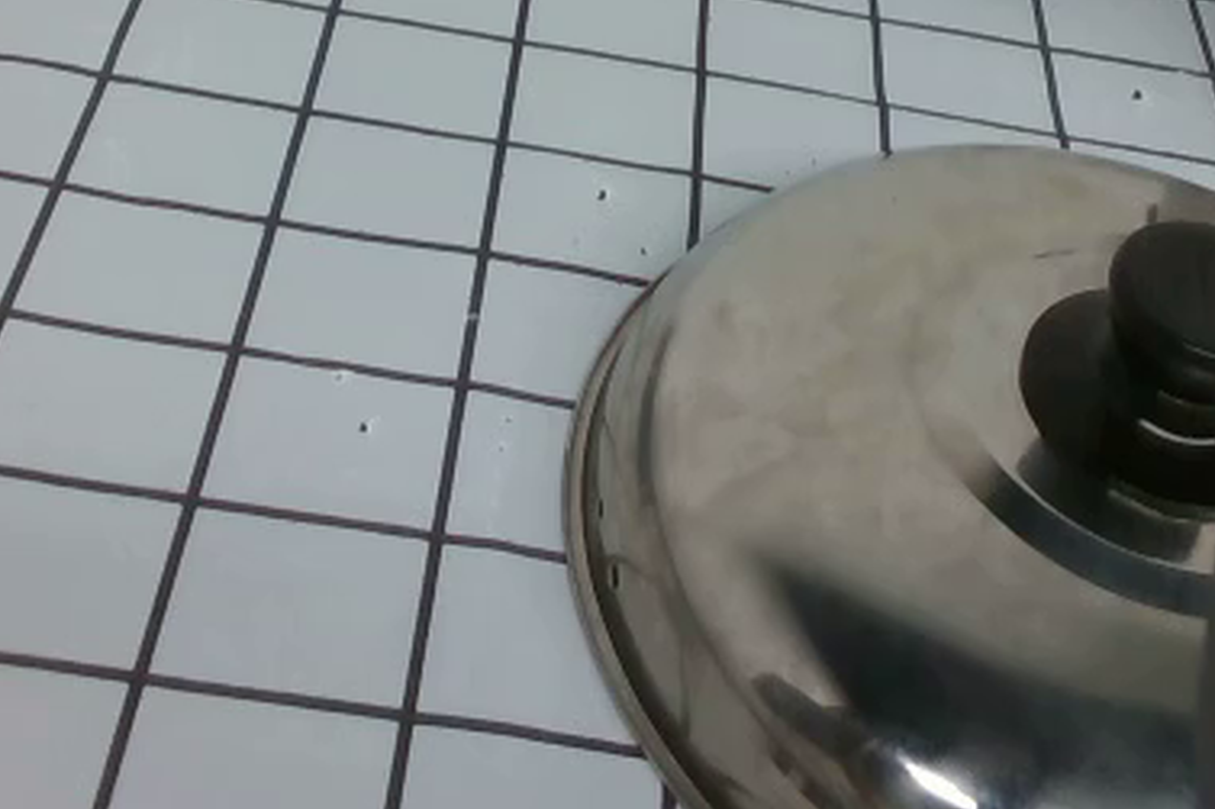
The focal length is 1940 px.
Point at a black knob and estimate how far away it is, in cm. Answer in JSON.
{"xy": [1155, 391], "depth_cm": 34.8}
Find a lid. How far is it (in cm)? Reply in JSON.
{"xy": [920, 439], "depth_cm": 36.2}
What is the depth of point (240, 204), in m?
0.458
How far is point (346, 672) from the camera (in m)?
0.364
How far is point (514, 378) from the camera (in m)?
0.428
